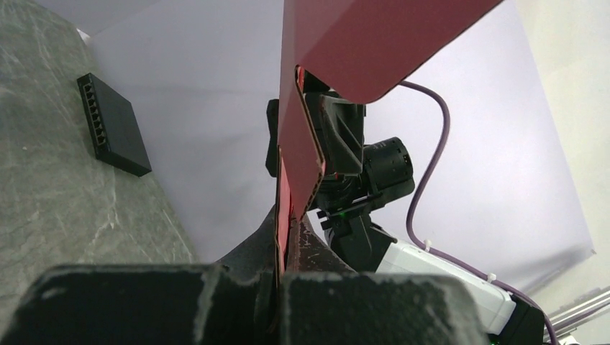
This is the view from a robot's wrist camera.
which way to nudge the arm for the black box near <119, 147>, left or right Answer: Left.
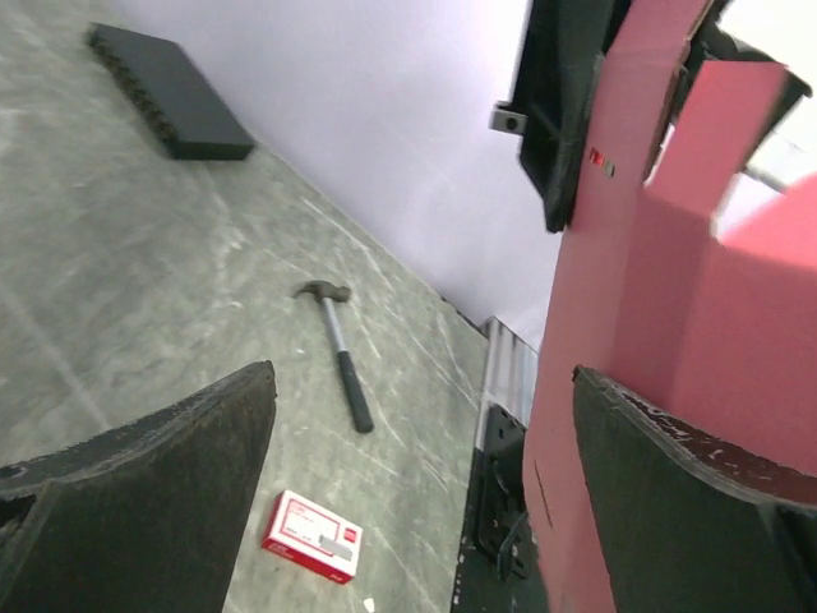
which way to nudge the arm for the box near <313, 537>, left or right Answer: Left.
